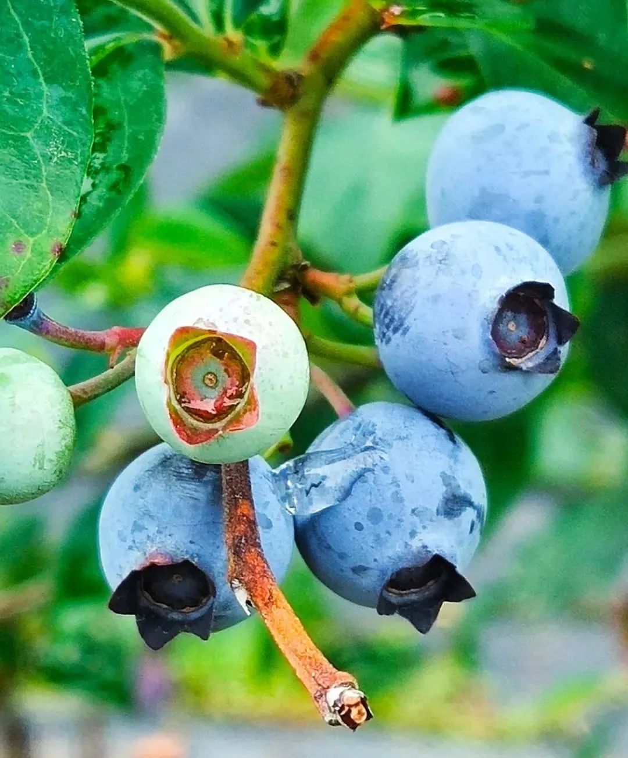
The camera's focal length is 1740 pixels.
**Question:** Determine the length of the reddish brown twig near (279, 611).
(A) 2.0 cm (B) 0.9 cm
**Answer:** (A)

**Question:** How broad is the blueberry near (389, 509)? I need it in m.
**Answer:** 0.017 m

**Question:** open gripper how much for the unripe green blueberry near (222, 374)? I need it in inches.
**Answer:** 0.5 in

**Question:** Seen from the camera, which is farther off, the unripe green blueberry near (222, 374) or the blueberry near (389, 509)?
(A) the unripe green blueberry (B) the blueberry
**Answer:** (B)

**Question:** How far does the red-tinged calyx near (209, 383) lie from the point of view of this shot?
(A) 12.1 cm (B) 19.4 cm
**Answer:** (A)

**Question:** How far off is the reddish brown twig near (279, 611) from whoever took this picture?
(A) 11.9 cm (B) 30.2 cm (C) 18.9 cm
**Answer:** (A)

